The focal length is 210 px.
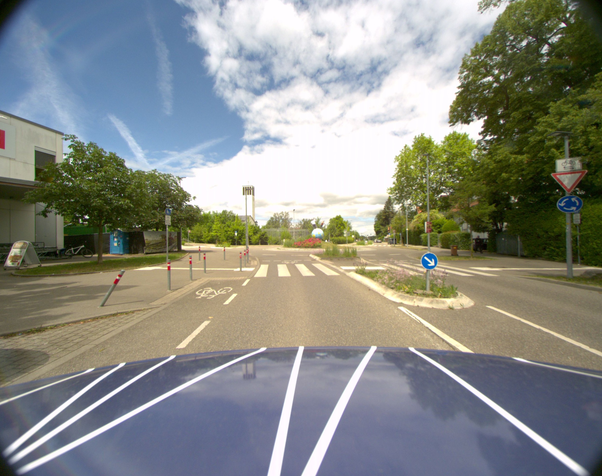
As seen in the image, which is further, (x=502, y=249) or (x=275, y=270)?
(x=502, y=249)

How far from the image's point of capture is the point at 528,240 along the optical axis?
15010mm

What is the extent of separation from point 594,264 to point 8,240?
3574 cm

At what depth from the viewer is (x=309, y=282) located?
7986 millimetres

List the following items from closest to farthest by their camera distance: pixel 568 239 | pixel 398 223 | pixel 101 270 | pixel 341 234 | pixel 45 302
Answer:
pixel 45 302 → pixel 101 270 → pixel 568 239 → pixel 398 223 → pixel 341 234

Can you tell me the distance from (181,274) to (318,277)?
6.38 m

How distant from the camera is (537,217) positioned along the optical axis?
1420 cm

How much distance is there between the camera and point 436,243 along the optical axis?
115ft

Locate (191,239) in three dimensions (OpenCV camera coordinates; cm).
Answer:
(-2586, 36, 5090)

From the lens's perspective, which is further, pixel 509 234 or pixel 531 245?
pixel 509 234

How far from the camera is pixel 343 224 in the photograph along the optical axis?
6983 centimetres

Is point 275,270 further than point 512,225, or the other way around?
point 512,225

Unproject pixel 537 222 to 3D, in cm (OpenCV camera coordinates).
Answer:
(1565, -99, 1409)

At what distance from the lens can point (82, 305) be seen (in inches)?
214

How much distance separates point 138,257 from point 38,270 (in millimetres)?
6376

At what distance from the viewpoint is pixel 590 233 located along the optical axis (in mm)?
11011

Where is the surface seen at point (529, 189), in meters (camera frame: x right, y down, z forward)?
(17.92, -3.82, 16.74)

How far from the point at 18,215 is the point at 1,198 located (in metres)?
1.95

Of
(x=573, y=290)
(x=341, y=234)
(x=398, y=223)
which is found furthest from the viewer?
(x=341, y=234)

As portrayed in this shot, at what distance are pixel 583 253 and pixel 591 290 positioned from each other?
8.32 meters

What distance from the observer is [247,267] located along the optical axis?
1206 cm

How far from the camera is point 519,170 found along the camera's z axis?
1378cm

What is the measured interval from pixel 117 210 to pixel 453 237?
33248 mm
